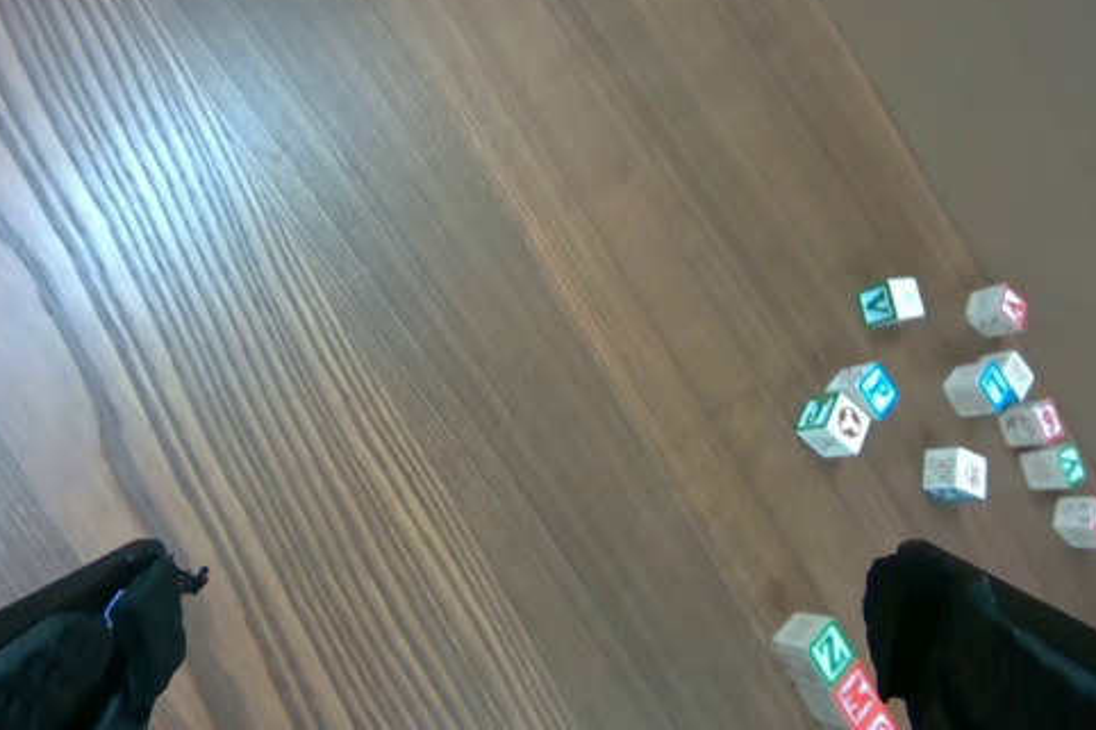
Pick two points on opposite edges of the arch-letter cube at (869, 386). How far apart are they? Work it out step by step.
Physical size ~ 4.0 cm
Edge pixels: (842, 370), (895, 401)
Apparent size = sqrt((895 - 842)**2 + (401 - 370)**2) = 61 px
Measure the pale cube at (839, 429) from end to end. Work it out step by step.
Physical size ~ 4.1 cm
Edge pixels: (806, 409), (862, 443)
Apparent size = sqrt((862 - 806)**2 + (443 - 409)**2) = 66 px
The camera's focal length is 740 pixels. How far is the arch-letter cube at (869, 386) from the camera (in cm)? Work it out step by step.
Depth = focal length * physical size / apparent size = 740 * 4.0 / 61 = 48.5 cm
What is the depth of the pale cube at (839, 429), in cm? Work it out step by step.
Depth = focal length * physical size / apparent size = 740 * 4.1 / 66 = 46.0 cm
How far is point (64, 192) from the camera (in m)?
0.338
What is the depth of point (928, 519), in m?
0.533
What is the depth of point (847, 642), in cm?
43.6
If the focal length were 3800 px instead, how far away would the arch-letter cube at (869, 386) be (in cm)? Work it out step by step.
Depth = focal length * physical size / apparent size = 3800 * 4.0 / 61 = 249.2 cm
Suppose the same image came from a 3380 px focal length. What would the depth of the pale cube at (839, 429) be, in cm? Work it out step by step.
Depth = focal length * physical size / apparent size = 3380 * 4.1 / 66 = 210.0 cm
